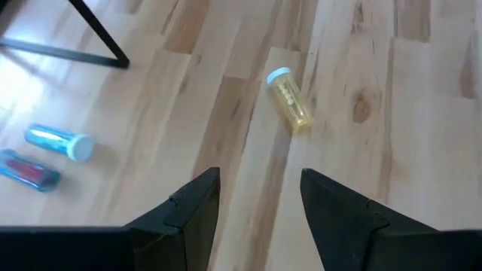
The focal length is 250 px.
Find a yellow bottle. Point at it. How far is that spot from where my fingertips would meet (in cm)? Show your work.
Where the fingertips would meet: at (265, 180), depth ≈ 11.0 cm
Yellow bottle: at (290, 102), depth ≈ 24.8 cm
Ahead = object depth − fingertip depth = 24.8 − 11.0 = 13.8 cm
Right of the fingertips ≈ 3.8 cm
Down from the fingertips ≈ -5.5 cm
Distance = √(ahead² + right² + down²) = √(13.8² + 3.8² + (-5.5)²) = 15.3 cm
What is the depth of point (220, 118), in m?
0.253
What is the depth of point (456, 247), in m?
0.040
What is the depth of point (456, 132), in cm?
23.6
